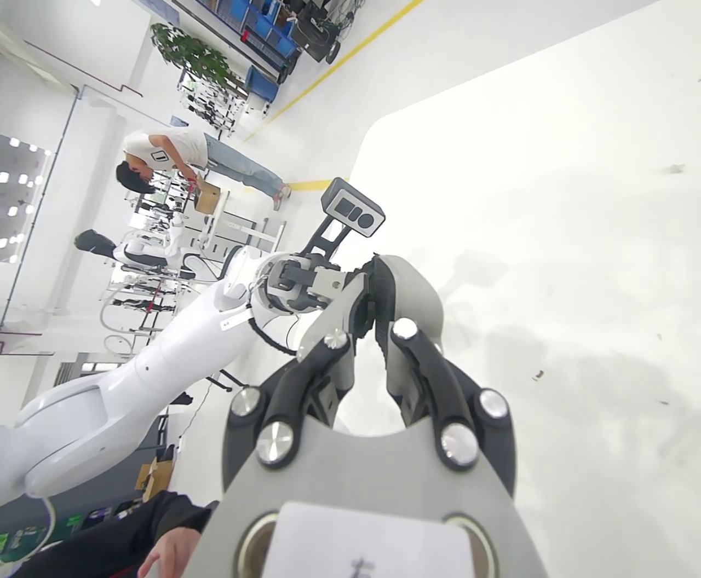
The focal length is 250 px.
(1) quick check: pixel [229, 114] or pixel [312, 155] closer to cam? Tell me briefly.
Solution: Pixel [312, 155], by the look of it.
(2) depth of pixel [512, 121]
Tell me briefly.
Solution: That's 0.33 m.
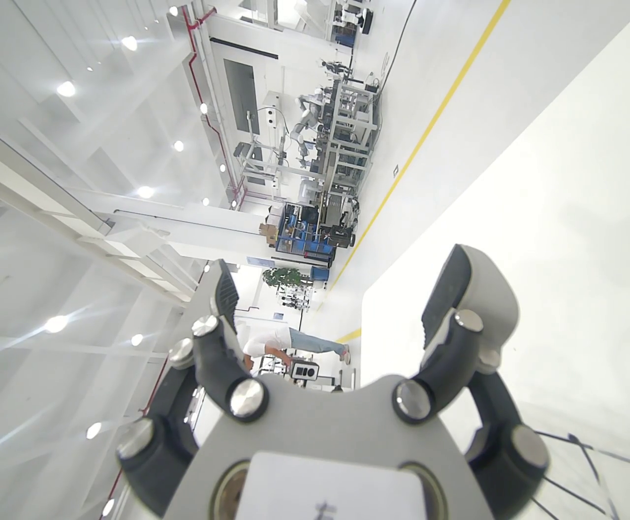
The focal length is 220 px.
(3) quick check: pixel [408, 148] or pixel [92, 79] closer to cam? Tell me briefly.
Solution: Pixel [408, 148], by the look of it.
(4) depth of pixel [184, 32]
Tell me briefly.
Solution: That's 4.40 m.
